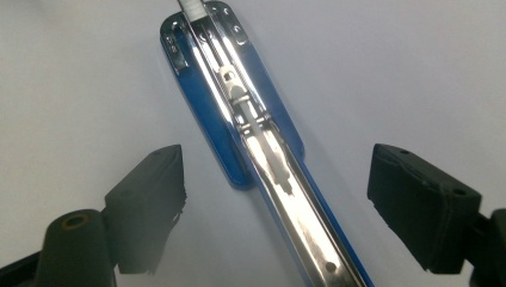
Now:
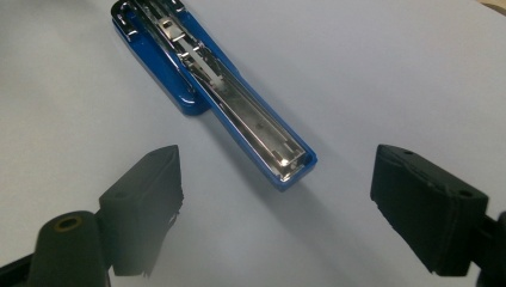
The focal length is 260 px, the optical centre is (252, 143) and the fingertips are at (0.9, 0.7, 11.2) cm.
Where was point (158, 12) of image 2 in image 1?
[218, 53]
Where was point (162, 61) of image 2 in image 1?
[214, 111]
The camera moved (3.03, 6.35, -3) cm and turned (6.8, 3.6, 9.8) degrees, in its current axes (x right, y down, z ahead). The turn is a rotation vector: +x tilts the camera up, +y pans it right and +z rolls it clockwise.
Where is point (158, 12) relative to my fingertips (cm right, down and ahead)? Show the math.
Match in image 1: (218, 53)
Lens distortion: small
With the camera's turn undone = (218, 53) rotated by (-6.8, -3.6, -9.8) degrees = (191, 94)
Disparity in y = 94 − 12 = 82 px
Pixels from centre = 94 − 143 = -49 px
Depth = (focal length × move down − pixels from centre × move ahead) ÷ disparity = (260 × 6.35 − (-49) × (-3)) ÷ 82 = (1651 − 147) ÷ 82 = 1504 ÷ 82 = 18.3 cm
Right of the camera = (x − centre x) × depth ÷ focal length = (158 − 252) × 18.3 ÷ 260 = -6.6 cm
Down from the camera = (y − centre y) × depth ÷ focal length = (12 − 143) × 18.3 ÷ 260 = -9.2 cm
From the fingertips = (right, down, depth) − fingertips = (-6.6, -9.2, 18.3) − (0.9, 0.7, 11.2) = (-7.5, -9.9, 7.1) cm
Between the fingers? no
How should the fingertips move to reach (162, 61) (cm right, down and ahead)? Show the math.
Match in image 1: (214, 111)
Lens distortion: small
With the camera's turn undone = (214, 111) rotated by (-6.8, -3.6, -9.8) degrees = (195, 150)
Disparity in y = 150 − 61 = 89 px
Pixels from centre = 150 − 143 = 7 px
Depth = (focal length × move down − pixels from centre × move ahead) ÷ disparity = (260 × 6.35 − 7 × (-3)) ÷ 89 = (1651 − (-21)) ÷ 89 = 1672 ÷ 89 = 18.8 cm
Right of the camera = (x − centre x) × depth ÷ focal length = (162 − 252) × 18.8 ÷ 260 = -6.5 cm
Down from the camera = (y − centre y) × depth ÷ focal length = (61 − 143) × 18.8 ÷ 260 = -5.9 cm
From the fingertips = (right, down, depth) − fingertips = (-6.5, -5.9, 18.8) − (0.9, 0.7, 11.2) = (-7.4, -6.6, 7.6) cm
Between the fingers? no
